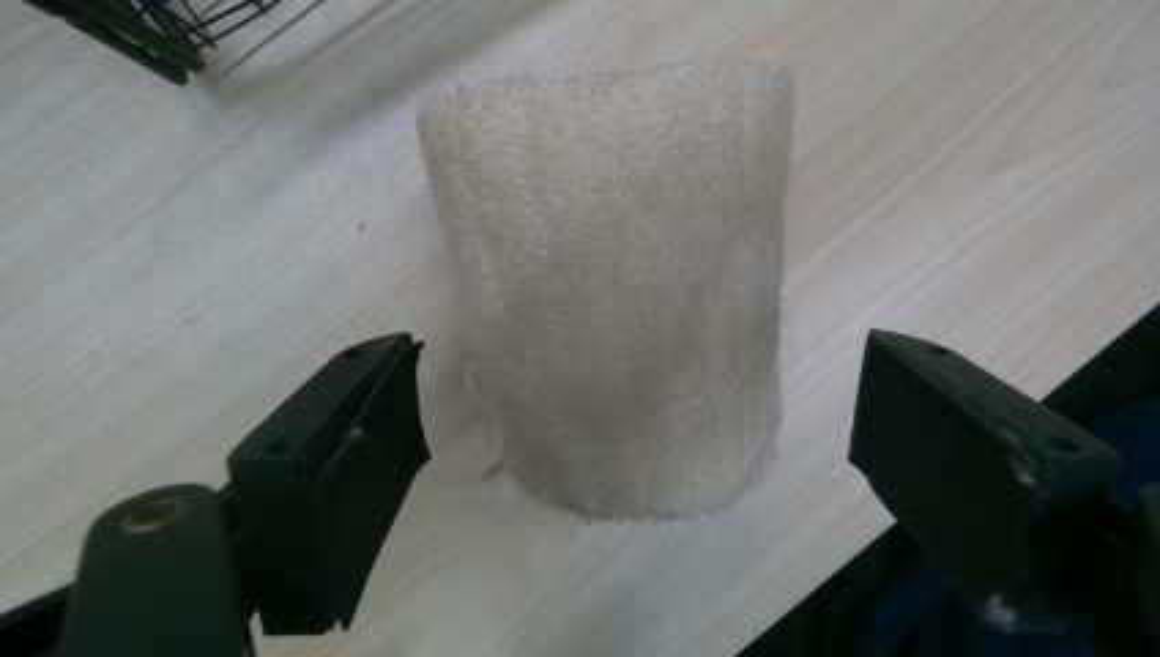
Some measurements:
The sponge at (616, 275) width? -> 54 mm
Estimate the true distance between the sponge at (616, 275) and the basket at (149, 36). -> 90 mm
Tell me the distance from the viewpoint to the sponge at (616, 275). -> 88 mm
